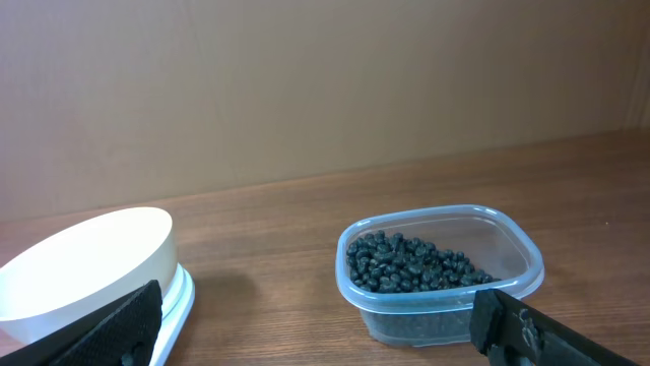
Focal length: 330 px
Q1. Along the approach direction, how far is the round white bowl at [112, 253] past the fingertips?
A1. Approximately 24.5 cm.

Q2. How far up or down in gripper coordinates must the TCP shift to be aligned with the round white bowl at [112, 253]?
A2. The gripper should go 16.7 cm down.

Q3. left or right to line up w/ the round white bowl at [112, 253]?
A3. The round white bowl at [112, 253]? left.

